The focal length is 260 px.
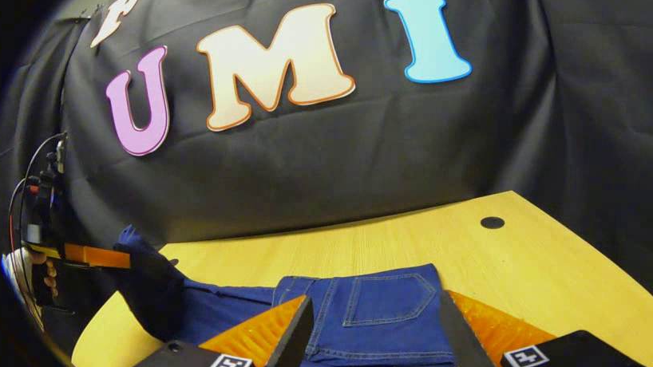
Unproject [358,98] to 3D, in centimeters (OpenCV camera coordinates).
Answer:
(6.7, -22.5, 56.0)

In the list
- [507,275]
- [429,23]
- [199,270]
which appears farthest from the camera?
[199,270]

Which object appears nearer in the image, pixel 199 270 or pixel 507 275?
pixel 507 275

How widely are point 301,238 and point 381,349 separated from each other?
45.2 cm

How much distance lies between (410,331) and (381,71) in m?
0.582

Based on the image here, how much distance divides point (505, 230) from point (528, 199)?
0.970 ft

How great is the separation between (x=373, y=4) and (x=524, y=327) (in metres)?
0.725

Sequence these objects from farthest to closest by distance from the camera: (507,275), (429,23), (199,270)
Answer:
(199,270)
(429,23)
(507,275)

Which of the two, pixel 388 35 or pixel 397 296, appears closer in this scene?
pixel 397 296

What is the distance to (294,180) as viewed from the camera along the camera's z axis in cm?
63.6

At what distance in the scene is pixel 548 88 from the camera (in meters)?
0.496

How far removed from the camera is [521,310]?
9.09 inches

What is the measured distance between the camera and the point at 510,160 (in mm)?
577

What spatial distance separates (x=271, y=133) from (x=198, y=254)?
480 millimetres

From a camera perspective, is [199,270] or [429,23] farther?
[199,270]

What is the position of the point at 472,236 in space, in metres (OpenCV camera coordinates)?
(0.301, 0.127, 0.455)

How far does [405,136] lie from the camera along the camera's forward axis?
0.578 metres

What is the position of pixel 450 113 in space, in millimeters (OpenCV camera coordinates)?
(295, -197, 545)

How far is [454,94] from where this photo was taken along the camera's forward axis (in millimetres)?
529

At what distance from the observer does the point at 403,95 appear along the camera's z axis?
1.795 feet

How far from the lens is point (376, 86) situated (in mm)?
548

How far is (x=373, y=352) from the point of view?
0.755 feet

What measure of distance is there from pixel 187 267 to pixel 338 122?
0.622 metres
